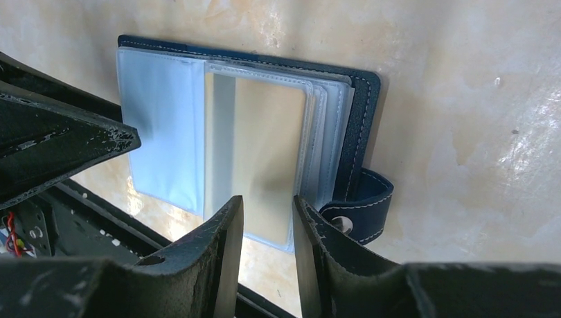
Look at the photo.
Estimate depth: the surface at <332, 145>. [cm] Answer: 13.4 centimetres.
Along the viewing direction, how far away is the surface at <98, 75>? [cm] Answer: 20.5 centimetres.
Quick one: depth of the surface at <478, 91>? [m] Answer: 0.110 metres.
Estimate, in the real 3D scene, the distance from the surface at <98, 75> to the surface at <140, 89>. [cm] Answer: 5.8 centimetres.
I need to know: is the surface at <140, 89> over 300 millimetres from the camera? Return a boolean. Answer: False
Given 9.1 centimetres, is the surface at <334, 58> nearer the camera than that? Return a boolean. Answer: False
